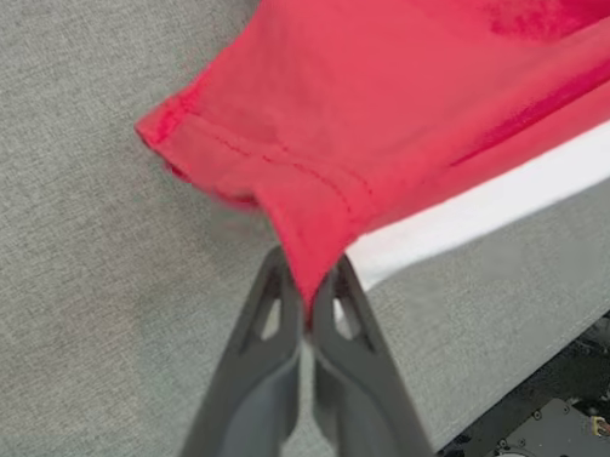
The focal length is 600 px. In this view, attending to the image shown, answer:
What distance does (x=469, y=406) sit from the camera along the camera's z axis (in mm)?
303

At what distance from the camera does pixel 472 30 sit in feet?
0.904

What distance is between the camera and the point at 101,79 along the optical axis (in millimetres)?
246

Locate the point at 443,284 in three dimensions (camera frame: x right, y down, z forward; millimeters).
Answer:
(68, 28, 296)

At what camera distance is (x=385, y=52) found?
257 millimetres

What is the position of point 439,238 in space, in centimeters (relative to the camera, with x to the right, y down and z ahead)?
(3.0, 0.2, 13.4)

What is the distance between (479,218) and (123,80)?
171mm

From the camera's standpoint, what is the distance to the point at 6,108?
0.762 ft

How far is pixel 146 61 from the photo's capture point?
25.3 cm

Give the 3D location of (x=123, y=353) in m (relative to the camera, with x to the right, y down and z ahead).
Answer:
(-0.074, 0.051, 0.239)

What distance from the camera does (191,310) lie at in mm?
250

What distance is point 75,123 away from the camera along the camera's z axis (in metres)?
0.240

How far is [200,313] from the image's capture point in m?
0.251

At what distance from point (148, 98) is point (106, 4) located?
4.5 centimetres
